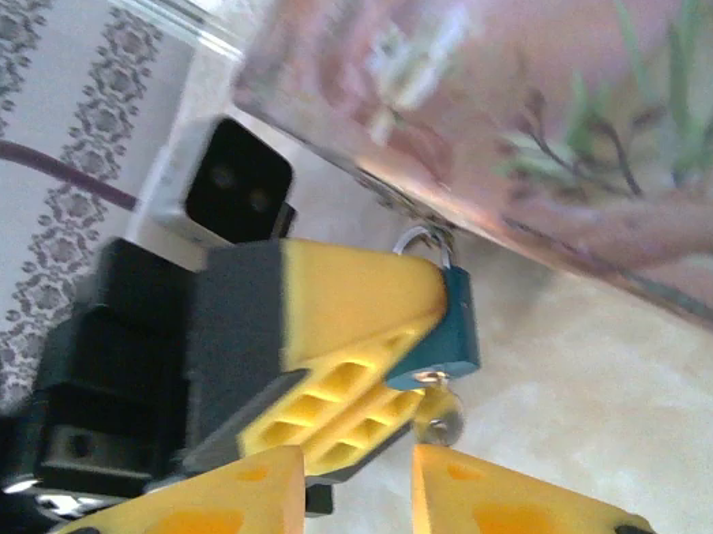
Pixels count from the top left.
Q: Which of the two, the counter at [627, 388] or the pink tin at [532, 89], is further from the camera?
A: The counter lies farther out.
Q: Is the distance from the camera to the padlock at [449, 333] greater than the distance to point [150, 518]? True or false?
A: true
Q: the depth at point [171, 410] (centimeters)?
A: That's 14.6 centimeters.
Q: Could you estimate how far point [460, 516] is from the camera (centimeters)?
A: It's roughly 6.6 centimeters from the lens.
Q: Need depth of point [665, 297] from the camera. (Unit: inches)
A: Around 2.5 inches.
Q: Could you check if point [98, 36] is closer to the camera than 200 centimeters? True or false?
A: true
